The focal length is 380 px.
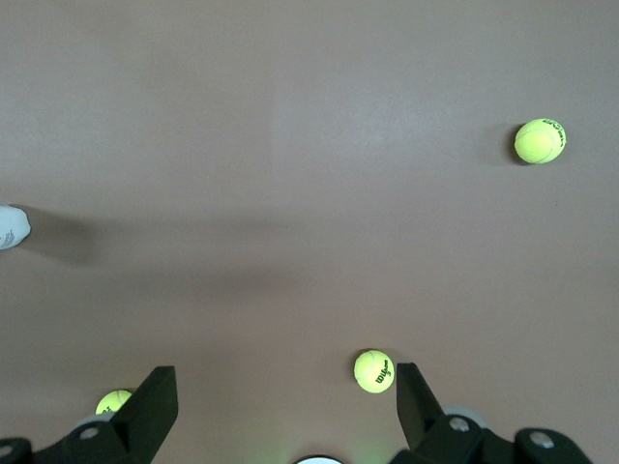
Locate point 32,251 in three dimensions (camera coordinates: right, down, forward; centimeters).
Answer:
(-48.8, 3.2, 64.7)

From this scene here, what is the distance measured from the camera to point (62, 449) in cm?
10.0

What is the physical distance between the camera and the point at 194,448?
2.350 ft

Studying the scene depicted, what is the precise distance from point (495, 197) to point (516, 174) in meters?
0.050

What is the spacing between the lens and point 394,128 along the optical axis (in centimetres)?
60.2

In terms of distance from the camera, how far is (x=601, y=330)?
2.162 ft

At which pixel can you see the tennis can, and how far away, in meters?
(12, 226), 0.588 meters

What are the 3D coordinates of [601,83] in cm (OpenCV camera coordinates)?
(45.5, -23.6, 58.3)

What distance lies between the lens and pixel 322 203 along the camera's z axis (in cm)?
62.6

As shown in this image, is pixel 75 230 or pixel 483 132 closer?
pixel 483 132

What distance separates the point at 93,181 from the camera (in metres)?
0.623

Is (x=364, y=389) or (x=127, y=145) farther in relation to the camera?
(x=364, y=389)

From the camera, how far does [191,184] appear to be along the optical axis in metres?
0.621

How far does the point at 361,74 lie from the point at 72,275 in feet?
1.971

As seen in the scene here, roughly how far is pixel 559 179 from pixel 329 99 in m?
0.401

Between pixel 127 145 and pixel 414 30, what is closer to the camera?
pixel 414 30

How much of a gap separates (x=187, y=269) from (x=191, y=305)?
0.068 meters

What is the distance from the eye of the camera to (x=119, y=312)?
66.6 cm
